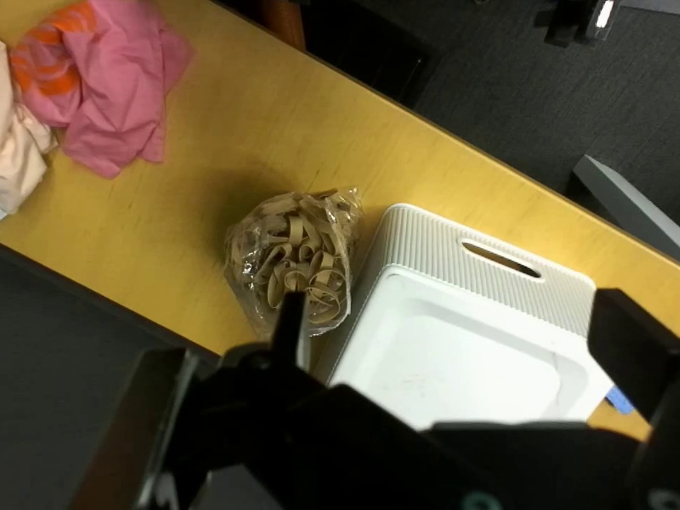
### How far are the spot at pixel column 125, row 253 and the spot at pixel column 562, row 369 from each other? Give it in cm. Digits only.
59.8

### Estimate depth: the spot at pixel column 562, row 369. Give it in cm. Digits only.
53.4

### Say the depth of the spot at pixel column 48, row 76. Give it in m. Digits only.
0.629

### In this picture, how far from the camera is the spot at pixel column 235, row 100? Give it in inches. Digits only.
24.9

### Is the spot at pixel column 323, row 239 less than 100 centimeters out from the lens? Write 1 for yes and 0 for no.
1

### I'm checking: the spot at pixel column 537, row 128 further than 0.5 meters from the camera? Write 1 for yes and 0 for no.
1

